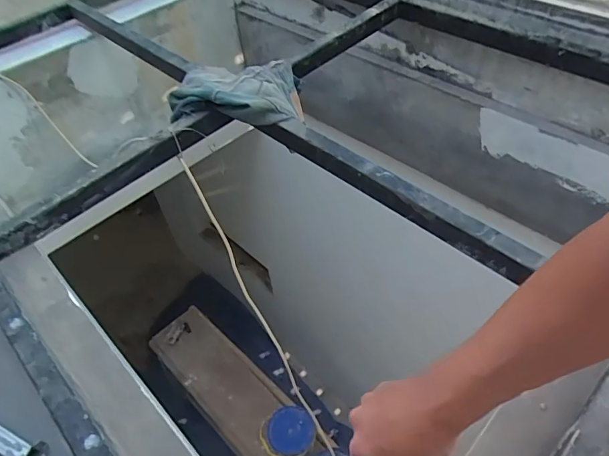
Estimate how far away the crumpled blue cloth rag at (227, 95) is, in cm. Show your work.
Opposite edges: (167, 99), (298, 87)
True span ≈ 33.4 cm
Apparent span = √((298 - 167)² + (99 - 87)²) = 132 px
Focal length ≈ 450 px
Depth = focal length · true span / apparent span = 450 · 33.4 / 132 = 113.9 cm
